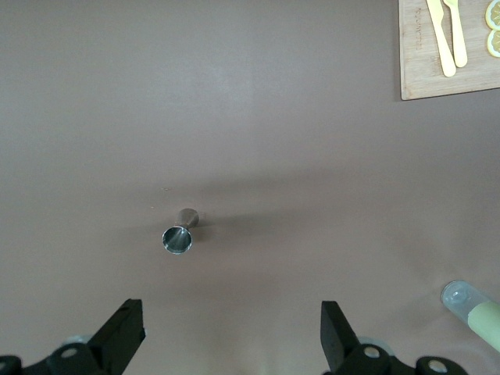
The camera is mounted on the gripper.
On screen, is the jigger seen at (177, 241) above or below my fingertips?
In the shot, the jigger seen at (177, 241) is above the fingertips.
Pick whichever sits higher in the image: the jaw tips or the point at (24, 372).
The jaw tips are higher in the image.
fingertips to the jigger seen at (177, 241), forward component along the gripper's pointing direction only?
Approximately 0.341 meters.
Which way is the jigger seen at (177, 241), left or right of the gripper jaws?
Hmm, left.
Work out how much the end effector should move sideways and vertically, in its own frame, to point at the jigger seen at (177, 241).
It's 0.116 meters to the left and 0.053 meters down in the gripper's frame.
